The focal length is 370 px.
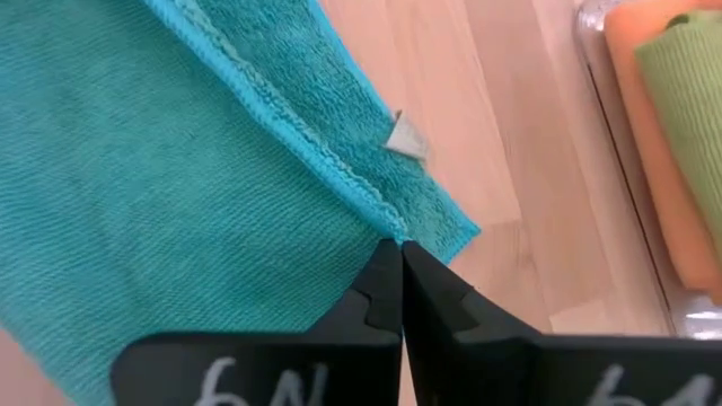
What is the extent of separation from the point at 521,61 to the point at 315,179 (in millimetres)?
145

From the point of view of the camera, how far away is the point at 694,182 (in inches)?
6.94

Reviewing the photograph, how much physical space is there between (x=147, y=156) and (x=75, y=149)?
21mm

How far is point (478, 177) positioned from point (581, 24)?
5.33 inches

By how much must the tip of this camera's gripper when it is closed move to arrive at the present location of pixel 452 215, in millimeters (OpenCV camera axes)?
(29, -14, 50)

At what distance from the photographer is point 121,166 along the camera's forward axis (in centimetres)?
12.3

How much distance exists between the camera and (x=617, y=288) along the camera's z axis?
0.636 ft

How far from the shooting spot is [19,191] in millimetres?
112

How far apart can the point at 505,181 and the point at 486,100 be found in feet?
0.142

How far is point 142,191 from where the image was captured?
0.123 m

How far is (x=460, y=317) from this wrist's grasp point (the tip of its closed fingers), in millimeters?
45

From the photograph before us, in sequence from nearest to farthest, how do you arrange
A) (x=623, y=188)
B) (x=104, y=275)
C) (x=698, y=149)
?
1. (x=104, y=275)
2. (x=698, y=149)
3. (x=623, y=188)

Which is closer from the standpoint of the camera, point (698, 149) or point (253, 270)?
point (253, 270)

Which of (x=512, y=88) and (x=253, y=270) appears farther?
(x=512, y=88)

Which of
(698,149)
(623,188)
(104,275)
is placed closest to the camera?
(104,275)

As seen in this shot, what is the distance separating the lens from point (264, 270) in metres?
0.127

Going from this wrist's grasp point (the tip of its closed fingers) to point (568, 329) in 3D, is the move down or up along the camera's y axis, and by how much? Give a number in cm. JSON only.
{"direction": "down", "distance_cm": 4.3}

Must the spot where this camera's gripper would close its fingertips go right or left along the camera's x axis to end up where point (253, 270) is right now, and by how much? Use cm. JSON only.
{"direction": "left", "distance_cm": 4.8}

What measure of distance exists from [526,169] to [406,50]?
0.284 ft

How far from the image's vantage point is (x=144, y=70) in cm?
12.8

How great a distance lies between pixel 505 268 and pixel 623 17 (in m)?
0.164

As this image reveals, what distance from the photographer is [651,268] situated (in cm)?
20.4

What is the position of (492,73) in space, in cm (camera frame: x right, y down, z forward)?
(7.0, -7.0, 19.5)

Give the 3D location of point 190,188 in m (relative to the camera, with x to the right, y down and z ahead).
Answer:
(-0.060, -0.006, 0.127)

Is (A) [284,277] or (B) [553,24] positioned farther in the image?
(B) [553,24]

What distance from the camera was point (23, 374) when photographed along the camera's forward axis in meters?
0.112

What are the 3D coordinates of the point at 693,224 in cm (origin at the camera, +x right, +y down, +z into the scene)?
(16.8, 1.0, 18.4)
